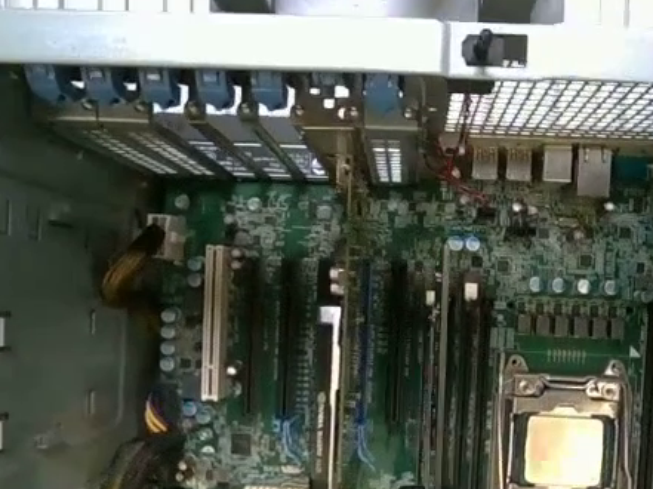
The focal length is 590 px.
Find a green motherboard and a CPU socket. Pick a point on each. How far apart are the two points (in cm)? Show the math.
Green motherboard: at (563, 273), depth ≈ 32.5 cm
CPU socket: at (557, 437), depth ≈ 32.3 cm
Difference across the image ≈ 9.2 cm
Depth difference = 32.5 - 32.3 = 0.2 cm
Total distance = sqrt(difference across the image^2 + depth difference^2) = sqrt(9.2^2 + 0.2^2) = 9.2 cm
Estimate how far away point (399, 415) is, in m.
0.332
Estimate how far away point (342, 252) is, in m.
0.263
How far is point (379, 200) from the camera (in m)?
0.328
